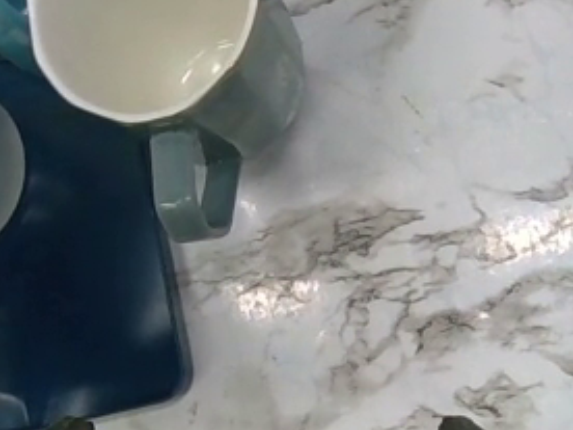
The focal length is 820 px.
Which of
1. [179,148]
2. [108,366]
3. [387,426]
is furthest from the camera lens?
[108,366]

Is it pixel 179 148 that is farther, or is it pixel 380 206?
pixel 380 206

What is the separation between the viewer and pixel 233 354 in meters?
0.370

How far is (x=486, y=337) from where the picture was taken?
13.59 inches

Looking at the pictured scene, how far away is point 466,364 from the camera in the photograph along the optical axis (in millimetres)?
345

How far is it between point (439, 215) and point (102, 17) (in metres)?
0.159

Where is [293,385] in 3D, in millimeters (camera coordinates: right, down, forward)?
(3, 77, 361)

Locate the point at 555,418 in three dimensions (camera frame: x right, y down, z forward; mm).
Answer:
(113, 85, 333)

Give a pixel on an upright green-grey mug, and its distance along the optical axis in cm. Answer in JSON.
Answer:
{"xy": [171, 5], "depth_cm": 31.0}

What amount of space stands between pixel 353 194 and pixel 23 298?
168 mm

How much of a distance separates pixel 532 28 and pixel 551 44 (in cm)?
1.1

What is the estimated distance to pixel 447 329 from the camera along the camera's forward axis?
13.76 inches

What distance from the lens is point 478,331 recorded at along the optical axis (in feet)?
1.136

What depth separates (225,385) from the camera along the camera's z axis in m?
0.368

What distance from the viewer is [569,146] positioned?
351mm

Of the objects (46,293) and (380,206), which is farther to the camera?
(46,293)

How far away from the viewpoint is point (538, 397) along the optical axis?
13.22 inches

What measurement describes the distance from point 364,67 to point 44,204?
0.166 metres
